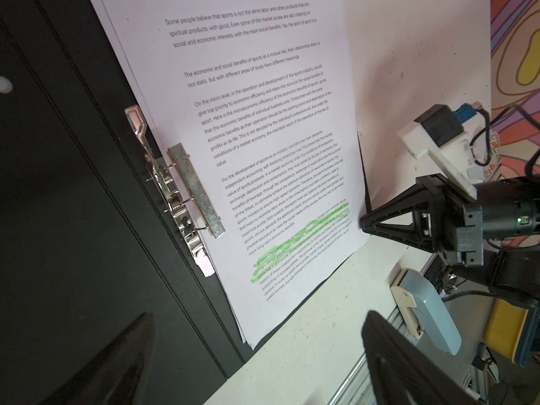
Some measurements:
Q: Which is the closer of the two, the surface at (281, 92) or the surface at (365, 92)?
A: The surface at (281, 92).
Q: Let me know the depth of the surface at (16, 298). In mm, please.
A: 125 mm.
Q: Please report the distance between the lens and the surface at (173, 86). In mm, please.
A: 156 mm.
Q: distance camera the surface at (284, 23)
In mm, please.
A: 201 mm.
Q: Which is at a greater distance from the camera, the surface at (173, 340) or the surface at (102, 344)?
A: The surface at (173, 340).
